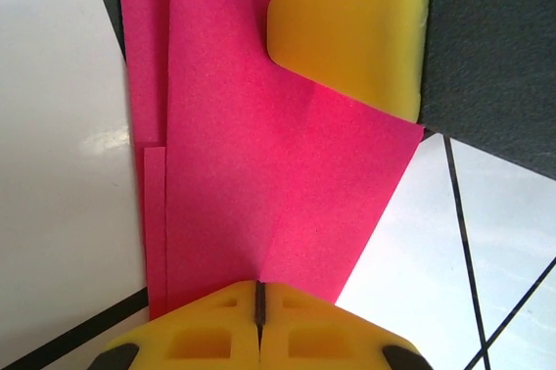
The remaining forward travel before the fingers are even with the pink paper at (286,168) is 1.9 centimeters.
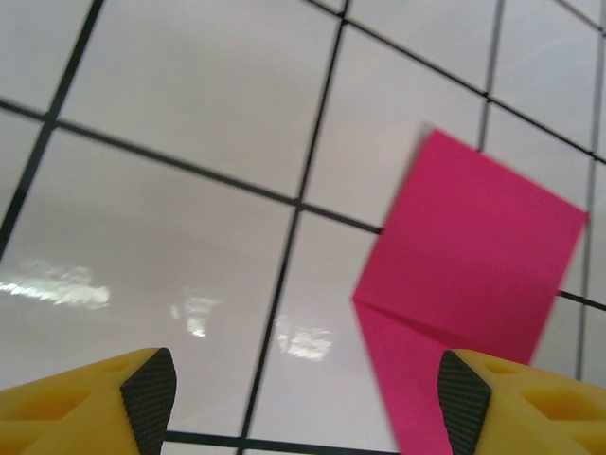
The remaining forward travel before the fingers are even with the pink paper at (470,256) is 10.6 centimeters.
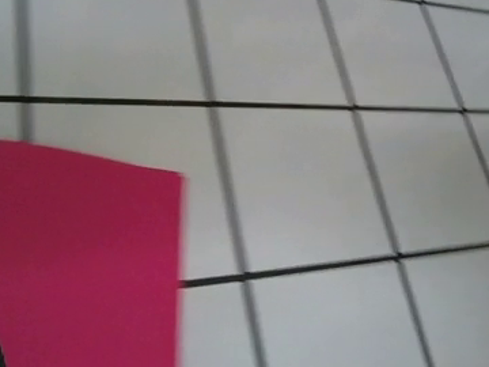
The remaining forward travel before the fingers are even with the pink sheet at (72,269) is 12.3 centimeters.
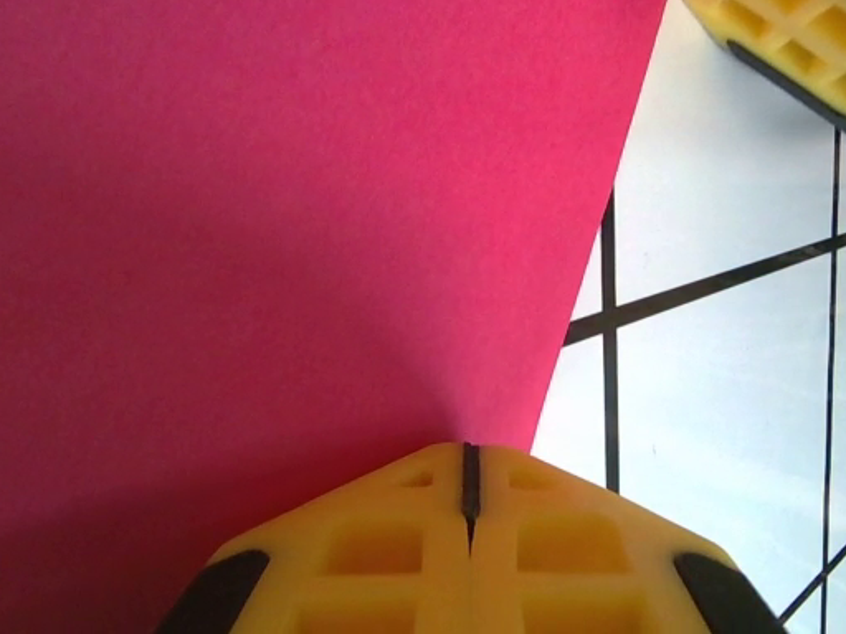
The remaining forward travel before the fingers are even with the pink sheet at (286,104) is 0.6 centimeters.
